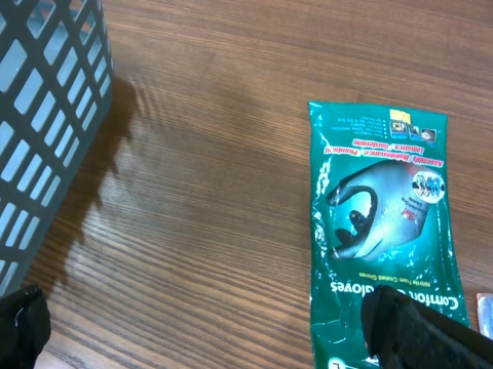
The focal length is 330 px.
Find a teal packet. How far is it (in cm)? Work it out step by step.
Location: (381, 223)
Endpoints: (312, 235), (451, 234)
Apparent size = sqrt((451 - 312)**2 + (235 - 234)**2) = 139 px
Physical size ~ 12.5 cm
Depth = focal length * physical size / apparent size = 330 * 12.5 / 139 = 29.7 cm
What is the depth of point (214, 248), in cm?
30.5
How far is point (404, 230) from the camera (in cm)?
29.6
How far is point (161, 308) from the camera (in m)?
0.288
